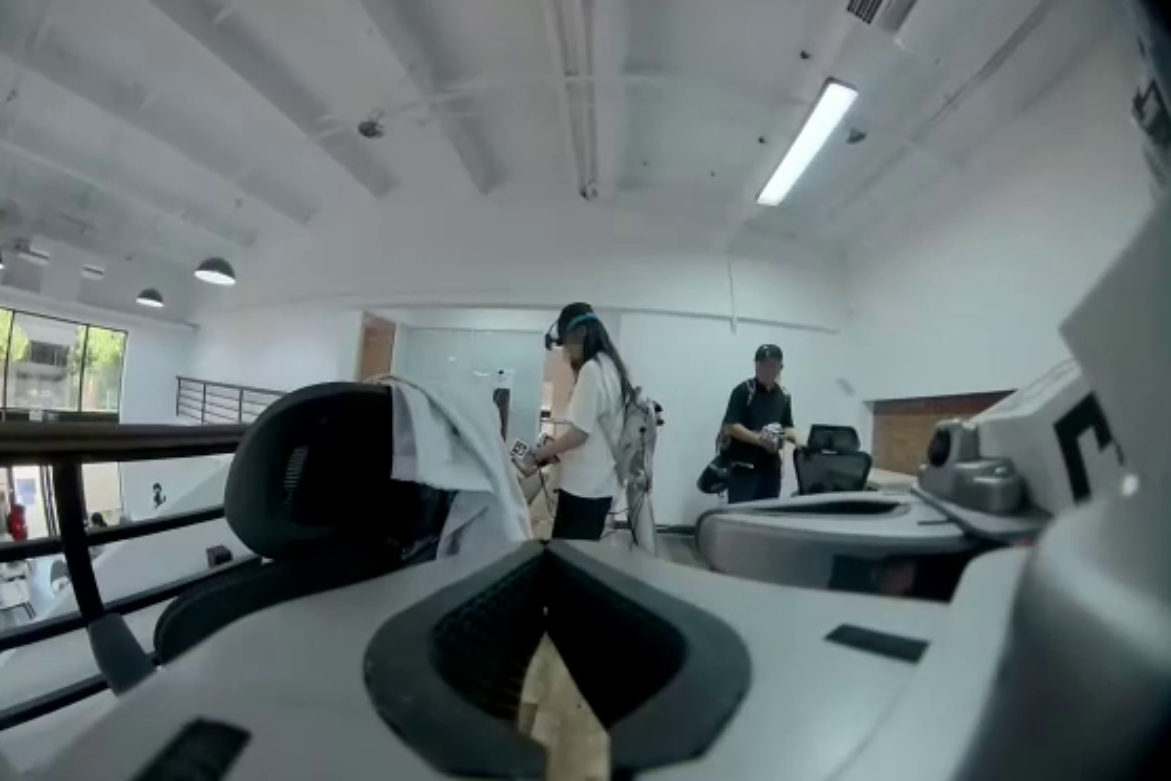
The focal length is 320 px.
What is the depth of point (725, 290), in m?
2.858
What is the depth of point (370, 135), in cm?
166.8
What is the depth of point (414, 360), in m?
5.096
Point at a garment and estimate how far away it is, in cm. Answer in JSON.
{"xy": [588, 473], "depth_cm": 131.1}
